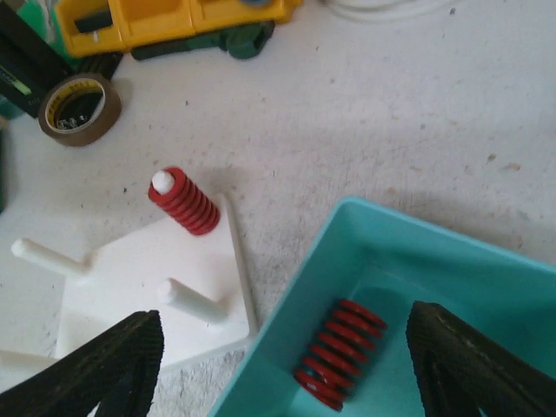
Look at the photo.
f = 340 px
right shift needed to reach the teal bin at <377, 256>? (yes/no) Yes
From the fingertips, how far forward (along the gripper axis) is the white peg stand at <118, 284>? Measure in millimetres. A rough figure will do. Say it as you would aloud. One hundred thirty-seven millimetres
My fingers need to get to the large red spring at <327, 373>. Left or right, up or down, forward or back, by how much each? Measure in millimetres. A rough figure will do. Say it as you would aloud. Right: twenty-four millimetres, down: seventy-eight millimetres, forward: forty-three millimetres
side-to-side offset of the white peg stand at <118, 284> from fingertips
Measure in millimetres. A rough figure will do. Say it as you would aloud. Left: one hundred twenty-eight millimetres
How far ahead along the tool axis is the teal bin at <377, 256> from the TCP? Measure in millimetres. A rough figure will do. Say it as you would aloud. Ninety-seven millimetres
